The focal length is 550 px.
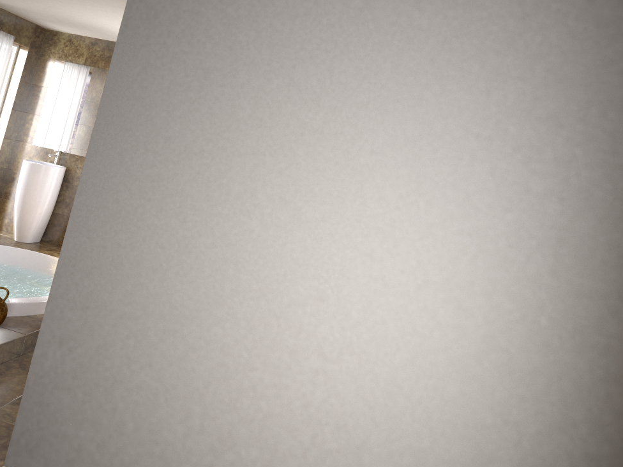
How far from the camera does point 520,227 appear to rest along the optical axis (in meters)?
2.13

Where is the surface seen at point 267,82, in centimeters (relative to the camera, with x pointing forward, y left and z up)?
(225, 19, 63)

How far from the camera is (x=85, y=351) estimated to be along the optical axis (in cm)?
245

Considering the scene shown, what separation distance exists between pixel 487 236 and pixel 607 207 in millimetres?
448

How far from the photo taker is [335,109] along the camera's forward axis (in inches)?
87.1

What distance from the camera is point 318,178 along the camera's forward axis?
7.37ft

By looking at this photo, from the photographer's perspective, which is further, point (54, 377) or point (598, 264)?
point (54, 377)

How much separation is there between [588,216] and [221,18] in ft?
5.49

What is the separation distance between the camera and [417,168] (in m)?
2.18

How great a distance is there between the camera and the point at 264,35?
2.24 m

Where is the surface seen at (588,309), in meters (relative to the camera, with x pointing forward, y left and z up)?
(2.11, -1.01, -0.27)

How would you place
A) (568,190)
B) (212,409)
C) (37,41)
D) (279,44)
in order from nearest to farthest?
(568,190), (279,44), (212,409), (37,41)

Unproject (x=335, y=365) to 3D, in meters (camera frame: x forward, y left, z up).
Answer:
(2.28, -0.09, -0.49)

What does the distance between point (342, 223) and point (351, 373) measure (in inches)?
22.1

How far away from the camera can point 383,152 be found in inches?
86.4

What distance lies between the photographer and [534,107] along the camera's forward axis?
6.85 ft

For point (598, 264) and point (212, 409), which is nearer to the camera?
point (598, 264)

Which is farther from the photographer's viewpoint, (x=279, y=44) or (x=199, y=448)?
(x=199, y=448)

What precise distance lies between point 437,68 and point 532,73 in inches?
14.3

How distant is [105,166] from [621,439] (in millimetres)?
2227

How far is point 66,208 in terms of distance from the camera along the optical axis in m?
6.61

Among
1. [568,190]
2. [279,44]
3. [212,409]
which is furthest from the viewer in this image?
[212,409]

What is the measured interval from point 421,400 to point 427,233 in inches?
24.0
